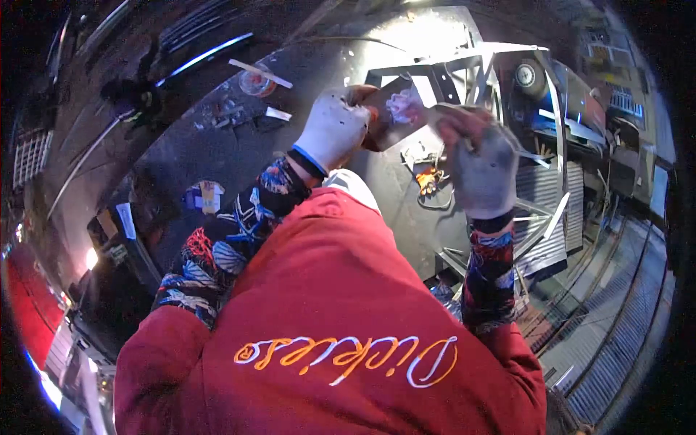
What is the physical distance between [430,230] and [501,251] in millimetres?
1533

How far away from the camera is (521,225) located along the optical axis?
156.2cm

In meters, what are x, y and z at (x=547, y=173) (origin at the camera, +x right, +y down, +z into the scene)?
(2.971, -0.667, 2.130)

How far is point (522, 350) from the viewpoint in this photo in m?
0.16

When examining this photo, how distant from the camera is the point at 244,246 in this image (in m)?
0.26

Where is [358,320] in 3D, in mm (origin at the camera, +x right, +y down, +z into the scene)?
(15, 94, 191)

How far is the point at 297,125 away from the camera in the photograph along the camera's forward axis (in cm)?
130.0

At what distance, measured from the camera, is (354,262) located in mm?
265

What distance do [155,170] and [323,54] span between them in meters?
1.35

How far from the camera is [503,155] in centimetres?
16.9

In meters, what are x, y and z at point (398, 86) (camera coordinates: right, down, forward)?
(0.083, -0.199, 0.283)

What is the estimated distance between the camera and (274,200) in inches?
10.59

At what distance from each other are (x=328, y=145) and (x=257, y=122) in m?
1.17

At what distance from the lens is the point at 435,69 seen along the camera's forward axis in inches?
24.18

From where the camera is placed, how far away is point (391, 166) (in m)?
1.41
